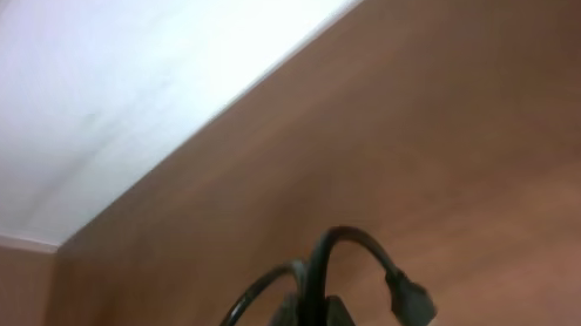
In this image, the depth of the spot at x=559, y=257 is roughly 318 mm.
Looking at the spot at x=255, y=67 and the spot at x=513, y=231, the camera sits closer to the spot at x=513, y=231.
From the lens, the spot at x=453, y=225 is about 391 mm away.
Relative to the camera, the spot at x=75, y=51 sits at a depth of 641 mm.
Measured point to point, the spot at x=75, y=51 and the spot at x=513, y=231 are 678 mm apart.
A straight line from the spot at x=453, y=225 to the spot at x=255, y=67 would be 471 mm long.
